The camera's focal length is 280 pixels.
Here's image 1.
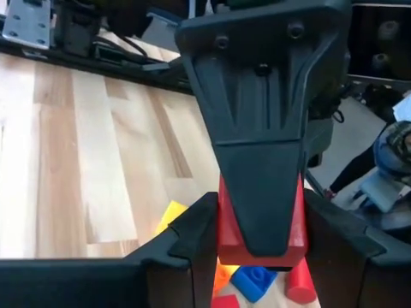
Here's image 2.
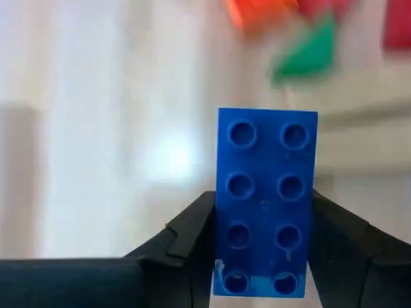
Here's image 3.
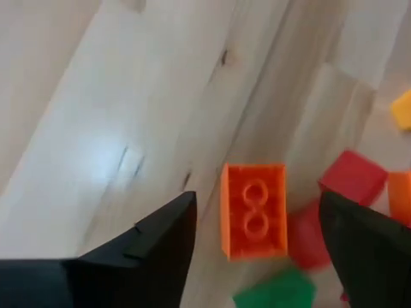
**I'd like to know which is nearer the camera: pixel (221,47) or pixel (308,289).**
That's pixel (308,289).

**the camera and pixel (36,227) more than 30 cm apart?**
no

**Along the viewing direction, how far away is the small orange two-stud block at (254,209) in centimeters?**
Estimated at 14.0 cm.

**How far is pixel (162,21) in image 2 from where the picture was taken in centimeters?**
That's 16.3 cm.

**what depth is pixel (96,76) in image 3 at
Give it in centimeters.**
The depth is 15.3 cm.

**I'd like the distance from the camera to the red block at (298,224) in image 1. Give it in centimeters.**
8.7 cm.

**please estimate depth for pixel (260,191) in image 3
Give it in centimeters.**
14.2 cm, roughly.

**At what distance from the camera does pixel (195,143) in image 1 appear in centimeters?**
Estimated at 42.4 cm.

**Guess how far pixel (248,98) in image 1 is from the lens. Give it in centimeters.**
Somewhere near 9.6 cm.

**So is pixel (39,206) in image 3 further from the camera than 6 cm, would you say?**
yes

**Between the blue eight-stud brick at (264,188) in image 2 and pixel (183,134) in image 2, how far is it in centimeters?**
My estimate is 8.6 cm.

